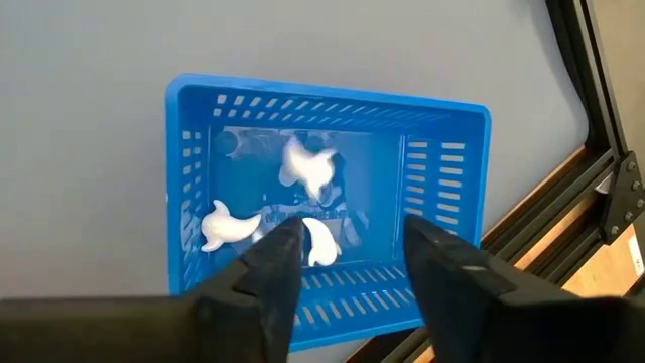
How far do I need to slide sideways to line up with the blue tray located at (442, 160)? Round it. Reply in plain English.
Best guess: 6cm to the right.
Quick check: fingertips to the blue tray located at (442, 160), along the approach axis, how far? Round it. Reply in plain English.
9cm.
